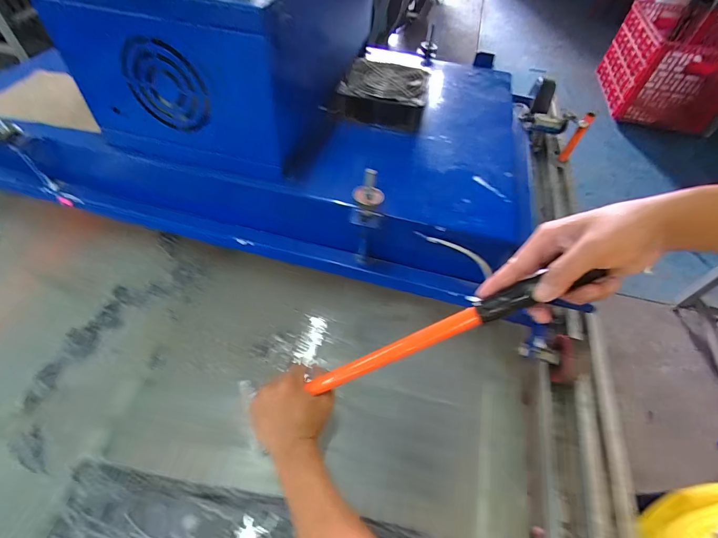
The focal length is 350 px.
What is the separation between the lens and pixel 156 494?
41.8 centimetres

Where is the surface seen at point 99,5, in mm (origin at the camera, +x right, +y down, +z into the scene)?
(-287, -291, 391)

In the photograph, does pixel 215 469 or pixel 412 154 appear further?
pixel 412 154

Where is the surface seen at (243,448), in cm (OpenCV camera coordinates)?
(-14.9, 23.3, 45.8)

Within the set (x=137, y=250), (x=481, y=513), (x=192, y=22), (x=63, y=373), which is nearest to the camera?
(x=192, y=22)

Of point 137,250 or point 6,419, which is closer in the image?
point 6,419

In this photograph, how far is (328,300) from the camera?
604mm

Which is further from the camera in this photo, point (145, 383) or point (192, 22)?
point (145, 383)

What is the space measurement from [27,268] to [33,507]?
38.5cm

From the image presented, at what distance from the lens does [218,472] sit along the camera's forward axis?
1.452ft

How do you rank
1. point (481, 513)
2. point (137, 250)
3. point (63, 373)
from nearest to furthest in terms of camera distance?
point (481, 513) < point (63, 373) < point (137, 250)

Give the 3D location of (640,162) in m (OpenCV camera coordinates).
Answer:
(1.595, -0.603, 2.009)

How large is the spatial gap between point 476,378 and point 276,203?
1.289 ft

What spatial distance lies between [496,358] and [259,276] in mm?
408

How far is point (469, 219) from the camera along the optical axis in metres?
0.485

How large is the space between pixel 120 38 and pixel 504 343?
64.4 cm

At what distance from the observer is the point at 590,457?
1.503 feet

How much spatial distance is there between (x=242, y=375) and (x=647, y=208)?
1.649 feet

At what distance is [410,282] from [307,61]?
15.48 inches

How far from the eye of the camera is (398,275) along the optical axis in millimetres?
544

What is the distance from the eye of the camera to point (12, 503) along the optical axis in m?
0.405

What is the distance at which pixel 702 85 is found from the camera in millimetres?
1983

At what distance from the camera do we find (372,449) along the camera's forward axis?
46.1cm
